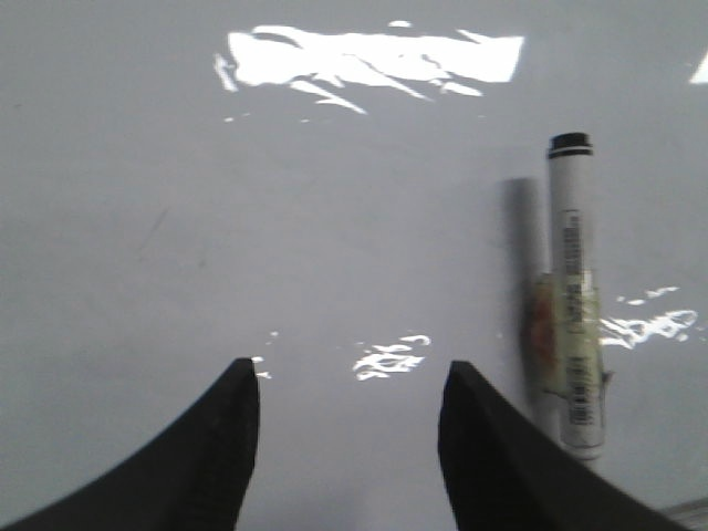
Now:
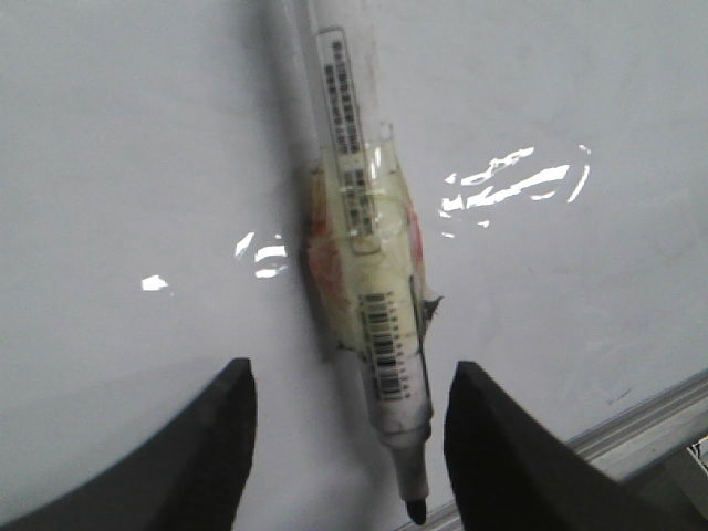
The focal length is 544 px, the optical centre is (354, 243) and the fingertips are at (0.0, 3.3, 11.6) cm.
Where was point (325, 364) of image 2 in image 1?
[530, 405]
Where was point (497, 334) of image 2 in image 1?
[645, 410]
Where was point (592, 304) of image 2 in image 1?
out of view
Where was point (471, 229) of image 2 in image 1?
[631, 335]
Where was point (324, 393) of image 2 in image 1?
[530, 420]
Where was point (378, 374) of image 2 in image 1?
[573, 407]
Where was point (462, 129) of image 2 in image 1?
[629, 269]
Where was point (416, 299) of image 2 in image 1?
[600, 367]
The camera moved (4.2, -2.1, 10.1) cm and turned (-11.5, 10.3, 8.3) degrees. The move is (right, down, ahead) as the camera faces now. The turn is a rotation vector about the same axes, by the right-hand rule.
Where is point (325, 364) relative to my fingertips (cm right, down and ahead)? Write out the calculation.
Match in image 1: (530, 405)
Lens distortion: small
Corrected for the turn = (530, 405) rotated by (11.5, -10.3, -8.3) degrees = (435, 269)
Parallax in x = 435 - 325 = 110 px
Pixels from centre = 435 - 354 = 81 px
Depth = (focal length × move right - pixels from centre × move ahead) / parallax = (544 × 4.2 - 81 × 10.1) / 110 = (2284.8 - 818.1) / 110 = 1466.7 / 110 = 13.3 cm
Right of the camera = (x - centre x) × depth / focal length = (325 - 354) × 13.3 / 544 = -0.7 cm
Down from the camera = (y - centre y) × depth / focal length = (364 - 243) × 13.3 / 544 = 3.0 cm
Offset = (right, down, depth) - fingertips = (-0.7, 3.0, 13.3) - (0.0, 3.3, 11.6) = (-0.7, -0.3, 1.7) cm
Would closing now pinch that exact spot? no
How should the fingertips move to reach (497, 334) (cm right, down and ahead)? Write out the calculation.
Match in image 1: (645, 410)
Lens distortion: small
Corrected for the turn = (645, 410) rotated by (11.5, -10.3, -8.3) degrees = (533, 256)
Parallax in y = 256 - 334 = -78 px
Pixels from centre = 256 - 243 = 13 px
Depth = (focal length × move down - pixels from centre × move ahead) / parallax = (544 × (-2.1) - 13 × 10.1) / (-78) = (-1142.4 - 131.3) / (-78) = -1273.7 / (-78) = 16.3 cm
Right of the camera = (x - centre x) × depth / focal length = (497 - 354) × 16.3 / 544 = 4.3 cm
Down from the camera = (y - centre y) × depth / focal length = (334 - 243) × 16.3 / 544 = 2.7 cm
Offset = (right, down, depth) - fingertips = (4.3, 2.7, 16.3) - (0.0, 3.3, 11.6) = (4.3, -0.6, 4.7) cm
Would closing now pinch that exact spot? no
